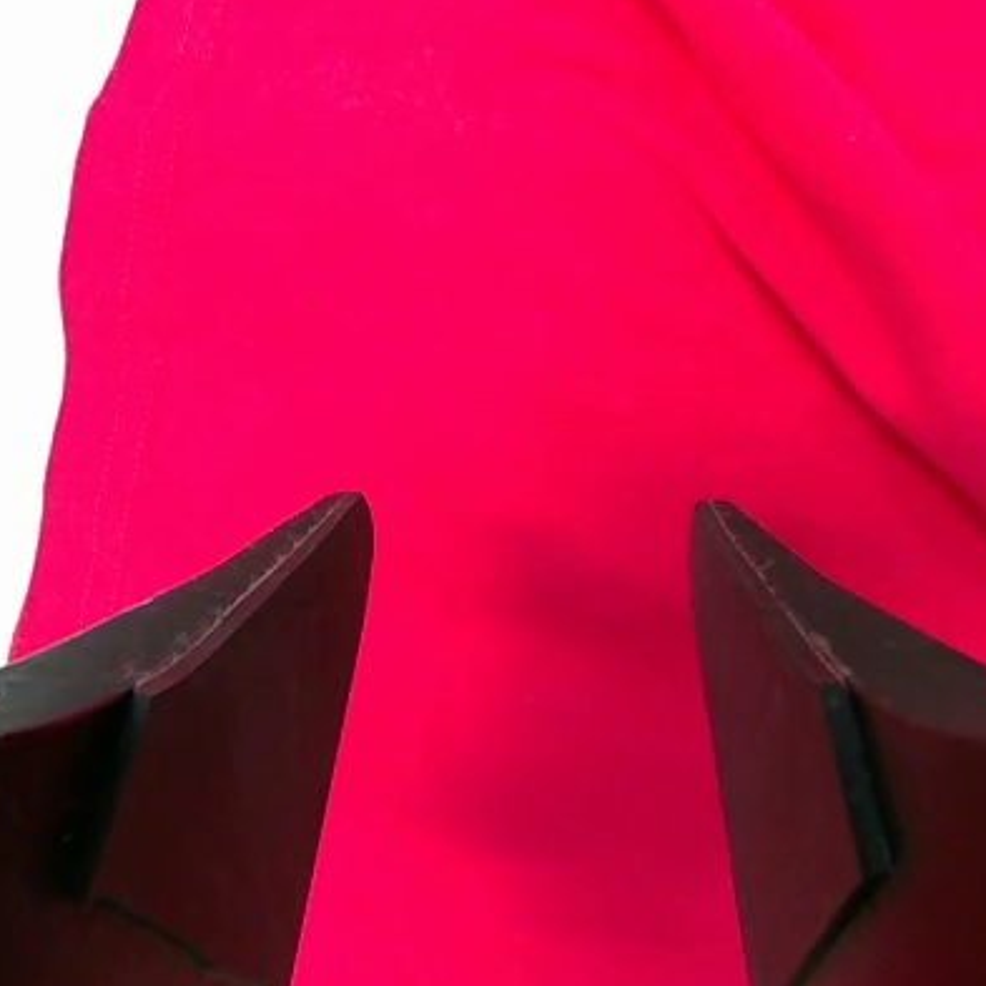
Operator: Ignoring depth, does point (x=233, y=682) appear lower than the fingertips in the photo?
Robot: Yes.
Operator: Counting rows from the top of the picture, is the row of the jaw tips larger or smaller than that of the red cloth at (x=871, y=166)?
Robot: Larger.
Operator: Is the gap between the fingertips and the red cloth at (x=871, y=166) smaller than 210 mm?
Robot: Yes.
